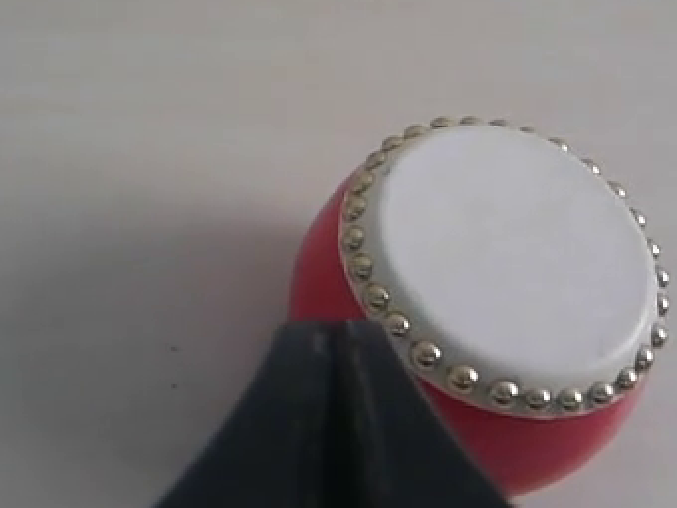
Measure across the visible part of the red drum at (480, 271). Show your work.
Real size ≈ 12.6 cm
Endpoints: (357, 171), (635, 397)
Size in the image = √((635 - 357)² + (397 - 171)²) = 358 px
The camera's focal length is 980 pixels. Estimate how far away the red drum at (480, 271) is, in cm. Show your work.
Depth = focal length × real size / size in the image = 980 × 12.6 / 358 = 34.5 cm
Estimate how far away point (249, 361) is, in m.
0.420
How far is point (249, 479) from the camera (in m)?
0.081
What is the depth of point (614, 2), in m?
0.645
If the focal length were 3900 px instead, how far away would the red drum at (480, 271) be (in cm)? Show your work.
Depth = focal length × real size / size in the image = 3900 × 12.6 / 358 = 137.3 cm
